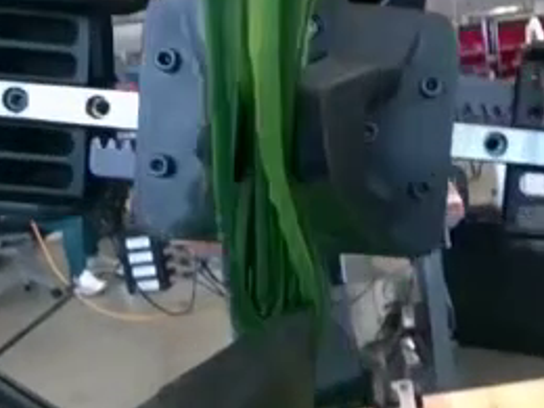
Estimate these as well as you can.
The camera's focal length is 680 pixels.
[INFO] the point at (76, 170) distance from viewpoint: 7 inches
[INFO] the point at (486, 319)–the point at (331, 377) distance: 90 inches
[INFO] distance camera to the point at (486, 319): 105 inches
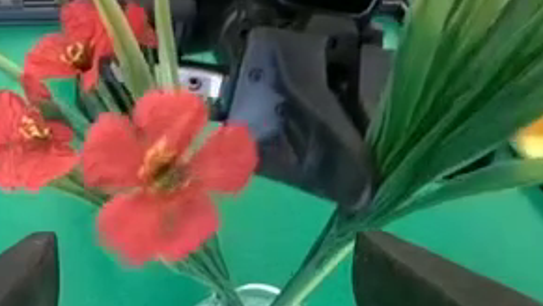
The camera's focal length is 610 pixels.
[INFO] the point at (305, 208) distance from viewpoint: 20 inches
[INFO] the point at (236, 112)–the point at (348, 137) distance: 2 inches
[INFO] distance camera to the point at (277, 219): 19 inches
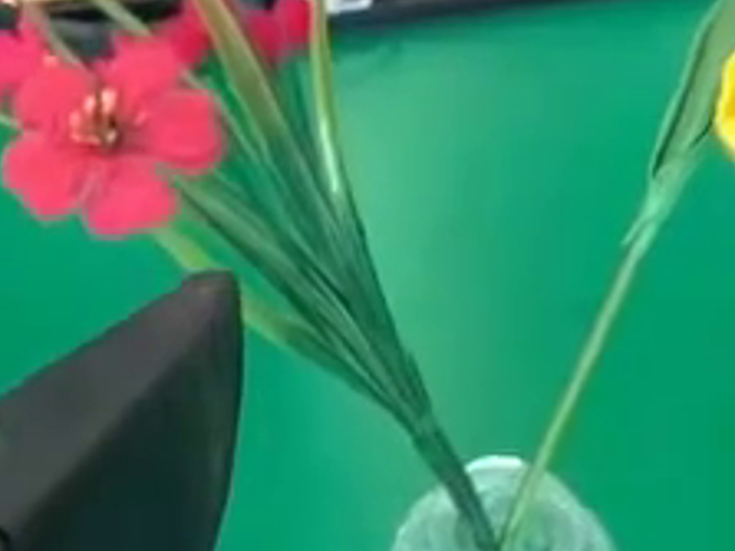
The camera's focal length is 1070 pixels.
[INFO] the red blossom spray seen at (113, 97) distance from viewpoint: 9 inches
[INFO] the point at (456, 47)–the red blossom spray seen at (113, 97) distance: 20 inches
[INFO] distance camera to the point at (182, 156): 9 inches
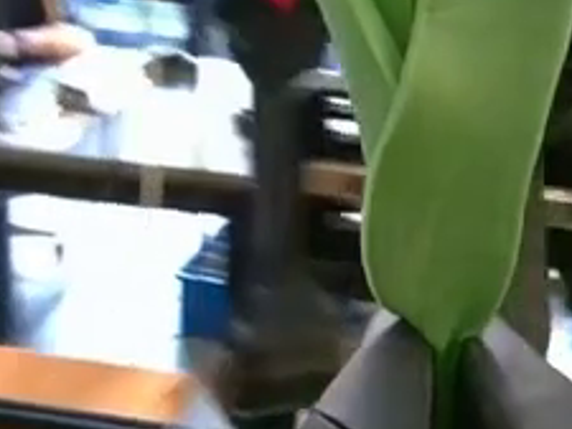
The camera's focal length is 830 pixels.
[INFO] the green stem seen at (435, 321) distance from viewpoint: 4 inches
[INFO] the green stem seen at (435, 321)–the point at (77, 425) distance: 25 inches
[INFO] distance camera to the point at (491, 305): 4 inches
